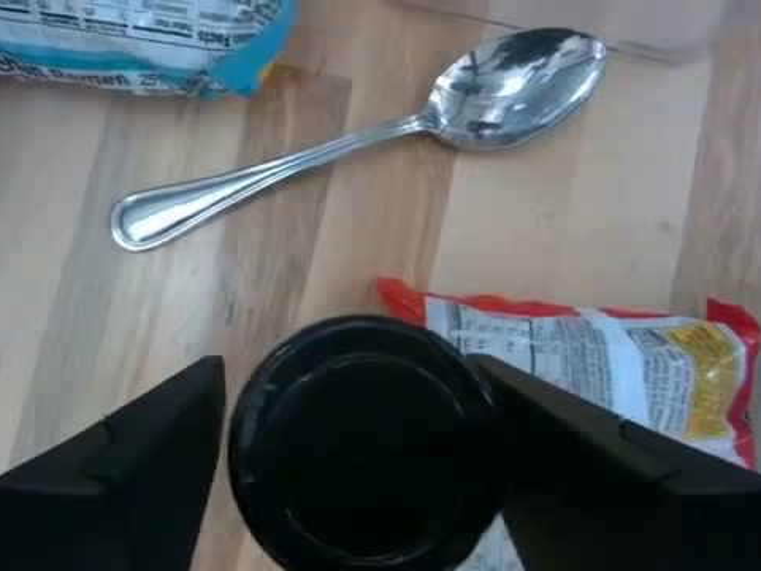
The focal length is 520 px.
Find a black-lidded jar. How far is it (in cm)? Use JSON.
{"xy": [367, 460], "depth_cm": 8.3}
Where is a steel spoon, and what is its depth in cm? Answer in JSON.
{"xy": [511, 89], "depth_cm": 18.0}
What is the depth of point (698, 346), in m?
0.16
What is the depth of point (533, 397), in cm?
8.3
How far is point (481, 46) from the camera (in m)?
0.19
